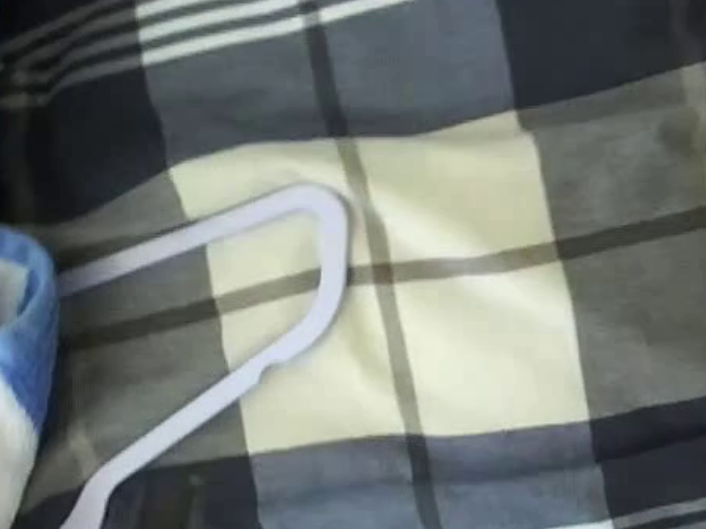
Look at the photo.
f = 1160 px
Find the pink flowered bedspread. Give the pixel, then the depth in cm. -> Not found
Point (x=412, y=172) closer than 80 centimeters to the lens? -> Yes
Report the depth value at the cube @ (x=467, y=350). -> Not visible
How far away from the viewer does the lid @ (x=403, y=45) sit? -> Not visible
